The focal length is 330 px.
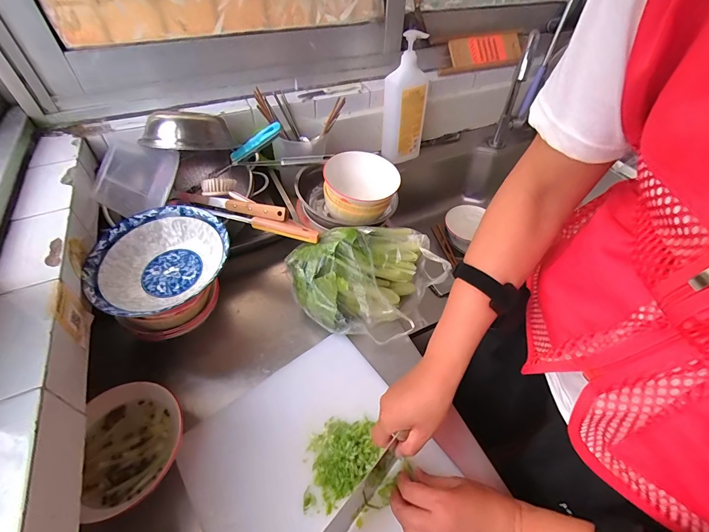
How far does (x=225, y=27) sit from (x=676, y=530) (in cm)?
100.1

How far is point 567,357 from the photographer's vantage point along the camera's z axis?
297mm

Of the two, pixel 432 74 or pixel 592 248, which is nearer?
pixel 592 248

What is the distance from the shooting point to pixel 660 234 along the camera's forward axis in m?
0.22

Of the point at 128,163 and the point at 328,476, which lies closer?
the point at 328,476

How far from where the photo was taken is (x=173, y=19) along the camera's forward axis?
0.65 meters

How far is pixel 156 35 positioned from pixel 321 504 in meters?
0.85

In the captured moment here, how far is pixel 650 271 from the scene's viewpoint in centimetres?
21.5

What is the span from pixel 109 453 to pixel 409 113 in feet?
2.86

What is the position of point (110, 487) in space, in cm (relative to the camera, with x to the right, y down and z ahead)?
(-30.2, 27.4, 41.3)

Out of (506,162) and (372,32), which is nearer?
(372,32)

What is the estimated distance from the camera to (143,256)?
53.8 centimetres

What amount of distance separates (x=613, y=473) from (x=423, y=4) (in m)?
1.05

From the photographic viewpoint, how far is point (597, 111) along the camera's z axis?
262 mm

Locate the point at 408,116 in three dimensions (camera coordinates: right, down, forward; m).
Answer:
(0.137, -0.376, 0.833)

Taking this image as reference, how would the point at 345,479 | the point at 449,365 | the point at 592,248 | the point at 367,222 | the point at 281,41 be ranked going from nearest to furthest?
the point at 592,248, the point at 449,365, the point at 345,479, the point at 367,222, the point at 281,41

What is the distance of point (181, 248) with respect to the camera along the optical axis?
0.55 metres

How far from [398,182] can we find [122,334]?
561mm

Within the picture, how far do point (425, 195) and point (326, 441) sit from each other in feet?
2.53

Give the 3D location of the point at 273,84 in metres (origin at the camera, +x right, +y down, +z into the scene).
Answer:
(-0.192, -0.432, 0.790)

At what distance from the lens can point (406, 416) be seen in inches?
14.99

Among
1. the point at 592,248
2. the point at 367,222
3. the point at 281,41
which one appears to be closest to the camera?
the point at 592,248

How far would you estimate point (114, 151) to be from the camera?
57.1 centimetres
